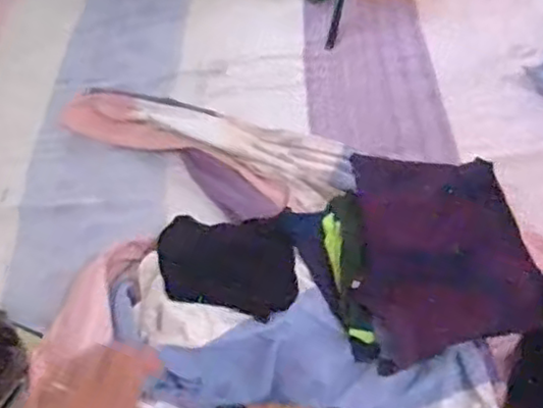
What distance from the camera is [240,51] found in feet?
4.648

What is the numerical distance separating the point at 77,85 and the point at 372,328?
72.9cm

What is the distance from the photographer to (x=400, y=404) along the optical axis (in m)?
0.884

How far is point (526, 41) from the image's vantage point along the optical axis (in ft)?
4.315

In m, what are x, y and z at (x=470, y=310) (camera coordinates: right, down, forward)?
(0.286, 0.153, 0.952)

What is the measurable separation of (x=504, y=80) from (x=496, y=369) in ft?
1.938

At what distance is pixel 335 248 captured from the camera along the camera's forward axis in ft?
3.268

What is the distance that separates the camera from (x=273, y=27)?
1.483m

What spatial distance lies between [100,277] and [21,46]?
707 millimetres

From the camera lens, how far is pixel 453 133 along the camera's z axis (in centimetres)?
122.9

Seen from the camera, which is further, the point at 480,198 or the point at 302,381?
the point at 480,198

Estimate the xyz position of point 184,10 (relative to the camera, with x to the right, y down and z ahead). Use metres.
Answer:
(-0.178, -0.398, 1.446)

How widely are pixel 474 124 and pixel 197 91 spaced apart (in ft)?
1.687

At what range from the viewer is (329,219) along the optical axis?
1019 millimetres

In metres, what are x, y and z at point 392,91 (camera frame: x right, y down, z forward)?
(0.221, -0.202, 1.233)

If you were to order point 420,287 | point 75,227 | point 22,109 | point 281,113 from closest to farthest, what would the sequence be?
1. point 420,287
2. point 75,227
3. point 281,113
4. point 22,109

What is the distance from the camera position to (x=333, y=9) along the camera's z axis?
59.28 inches

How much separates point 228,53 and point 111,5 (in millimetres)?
265

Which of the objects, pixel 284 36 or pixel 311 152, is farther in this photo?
pixel 284 36

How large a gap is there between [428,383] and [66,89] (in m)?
0.841

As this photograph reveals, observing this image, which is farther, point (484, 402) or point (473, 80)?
point (473, 80)

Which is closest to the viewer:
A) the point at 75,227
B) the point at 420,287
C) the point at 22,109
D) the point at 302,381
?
the point at 302,381

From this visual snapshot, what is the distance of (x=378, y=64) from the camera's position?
1.337 metres
